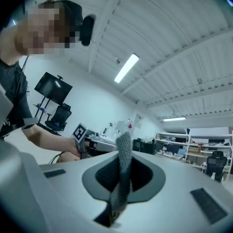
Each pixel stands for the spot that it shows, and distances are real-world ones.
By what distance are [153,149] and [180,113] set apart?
8.562 ft

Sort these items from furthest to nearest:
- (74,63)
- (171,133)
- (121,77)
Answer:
1. (171,133)
2. (74,63)
3. (121,77)

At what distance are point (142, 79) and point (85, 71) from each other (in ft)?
7.62

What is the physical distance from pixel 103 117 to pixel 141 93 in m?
1.90

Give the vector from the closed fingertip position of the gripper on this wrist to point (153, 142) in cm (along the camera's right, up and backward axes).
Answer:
(101.1, -69.2, -157.2)

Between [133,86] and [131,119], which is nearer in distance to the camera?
[133,86]

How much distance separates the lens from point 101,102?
268.1 centimetres

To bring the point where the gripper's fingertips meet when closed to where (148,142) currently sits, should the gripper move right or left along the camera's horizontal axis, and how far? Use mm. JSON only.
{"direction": "right", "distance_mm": 843}

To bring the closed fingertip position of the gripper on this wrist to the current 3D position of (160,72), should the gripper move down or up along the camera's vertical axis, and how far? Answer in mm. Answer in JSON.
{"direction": "up", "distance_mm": 1341}

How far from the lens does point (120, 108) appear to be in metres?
2.96

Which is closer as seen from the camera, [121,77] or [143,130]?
[121,77]

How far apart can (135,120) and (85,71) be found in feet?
10.18

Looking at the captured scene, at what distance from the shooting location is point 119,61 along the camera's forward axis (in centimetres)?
153.0

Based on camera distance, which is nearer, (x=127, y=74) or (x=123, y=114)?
(x=127, y=74)

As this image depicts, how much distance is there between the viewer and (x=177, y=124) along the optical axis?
316.2 centimetres

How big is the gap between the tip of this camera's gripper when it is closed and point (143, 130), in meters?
3.46

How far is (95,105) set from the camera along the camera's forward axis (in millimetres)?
2588

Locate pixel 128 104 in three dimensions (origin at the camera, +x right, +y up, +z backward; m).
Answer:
(0.554, 0.543, -3.128)

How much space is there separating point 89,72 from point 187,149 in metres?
5.19

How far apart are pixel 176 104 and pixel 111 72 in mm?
2950

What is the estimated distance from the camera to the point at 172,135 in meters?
2.77

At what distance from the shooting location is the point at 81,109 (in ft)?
7.84

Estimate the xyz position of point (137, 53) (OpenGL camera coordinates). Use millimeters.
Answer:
(495, 1677, -1392)

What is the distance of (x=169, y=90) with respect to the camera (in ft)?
6.22

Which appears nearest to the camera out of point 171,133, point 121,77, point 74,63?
point 121,77

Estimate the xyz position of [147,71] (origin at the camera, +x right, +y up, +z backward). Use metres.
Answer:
(0.892, 1.348, -1.691)

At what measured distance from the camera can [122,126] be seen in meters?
2.49
